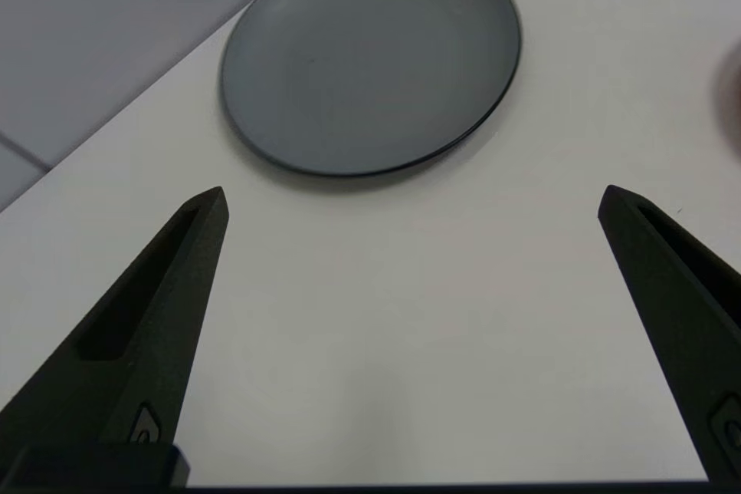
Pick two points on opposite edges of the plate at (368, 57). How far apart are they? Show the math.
True size ≈ 23.1 cm
Opposite edges: (219, 86), (521, 34)
Size in the image = √((521 − 219)² + (86 − 34)²) = 306 px
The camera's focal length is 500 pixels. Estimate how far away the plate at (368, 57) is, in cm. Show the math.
Depth = focal length × true size / size in the image = 500 × 23.1 / 306 = 37.7 cm
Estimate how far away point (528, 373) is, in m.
0.270
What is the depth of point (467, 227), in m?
0.315
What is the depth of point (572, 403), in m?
0.260
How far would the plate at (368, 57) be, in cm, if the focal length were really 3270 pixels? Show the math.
Depth = focal length × true size / size in the image = 3270 × 23.1 / 306 = 246.9 cm
